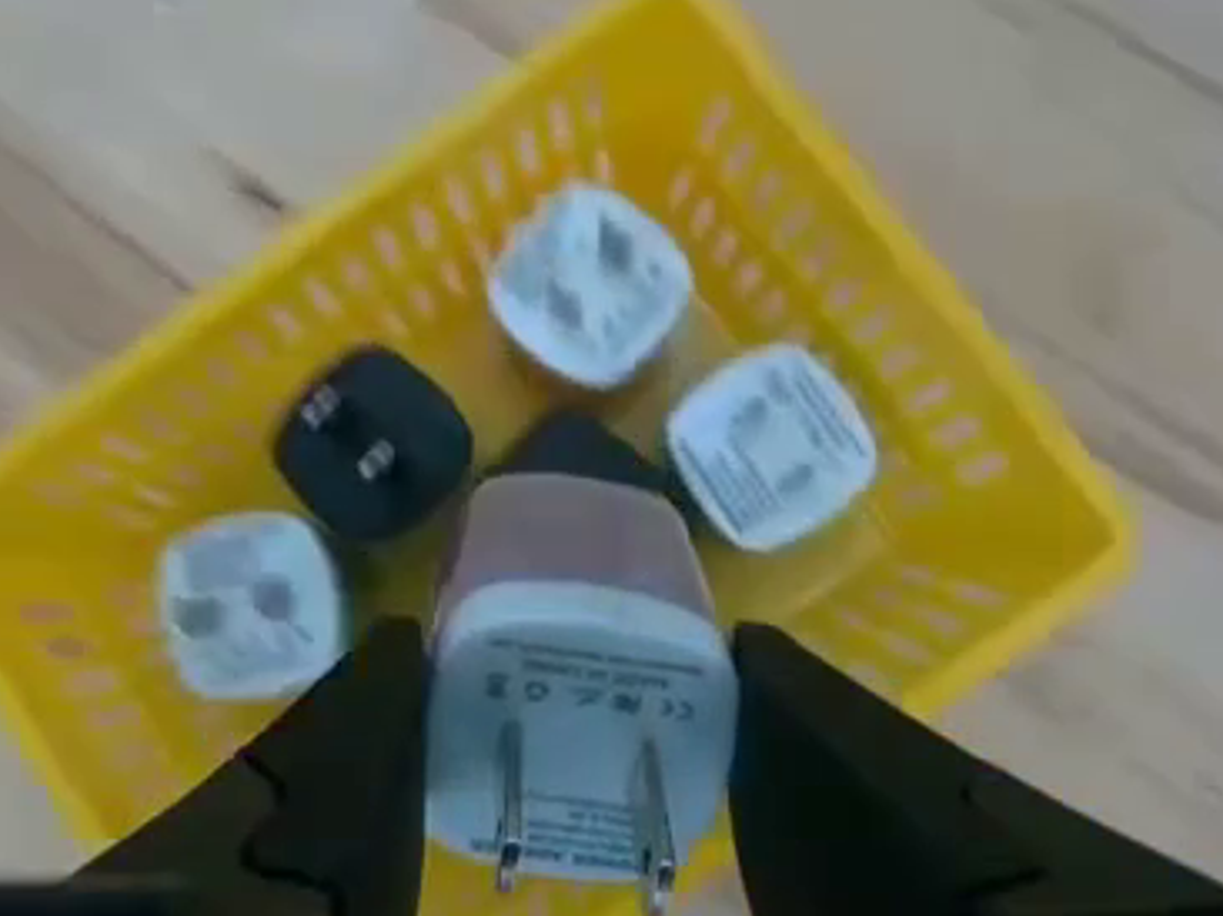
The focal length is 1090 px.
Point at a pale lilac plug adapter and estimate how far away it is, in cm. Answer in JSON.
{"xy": [569, 697], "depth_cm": 9.3}
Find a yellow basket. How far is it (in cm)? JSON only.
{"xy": [105, 697], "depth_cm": 17.7}
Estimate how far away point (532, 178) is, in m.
0.19
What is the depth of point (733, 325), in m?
0.21
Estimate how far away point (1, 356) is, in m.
0.23
